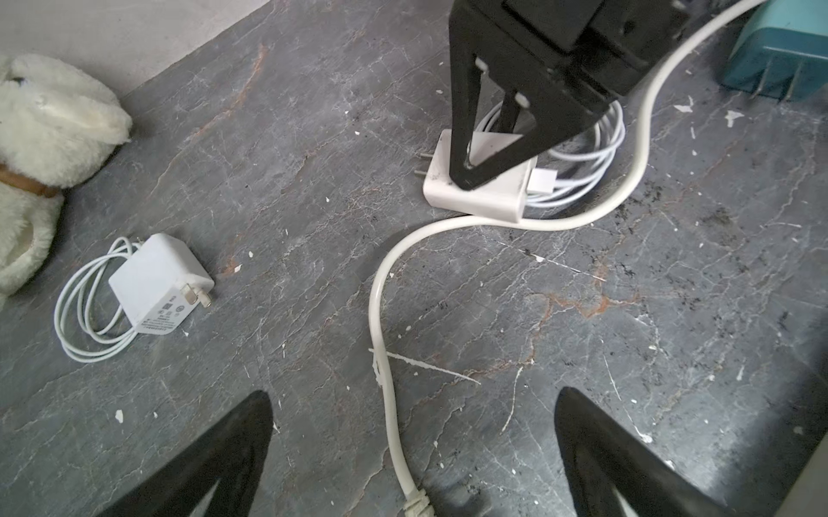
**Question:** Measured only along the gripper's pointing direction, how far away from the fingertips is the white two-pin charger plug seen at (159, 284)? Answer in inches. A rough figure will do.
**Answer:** 4 in.

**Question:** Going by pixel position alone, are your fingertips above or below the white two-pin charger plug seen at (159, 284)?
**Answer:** In the frame, the fingertips are below the white two-pin charger plug seen at (159, 284).

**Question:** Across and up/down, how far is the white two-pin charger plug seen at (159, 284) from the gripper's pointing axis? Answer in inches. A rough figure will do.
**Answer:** The gripper should go 7 in left and 1 in down.

